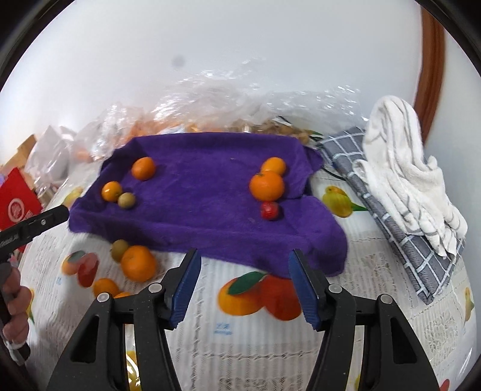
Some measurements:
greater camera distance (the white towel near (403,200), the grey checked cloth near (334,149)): grey checked cloth
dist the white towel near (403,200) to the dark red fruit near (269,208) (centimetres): 18.7
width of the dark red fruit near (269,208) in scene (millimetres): 21
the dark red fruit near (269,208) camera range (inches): 8.3
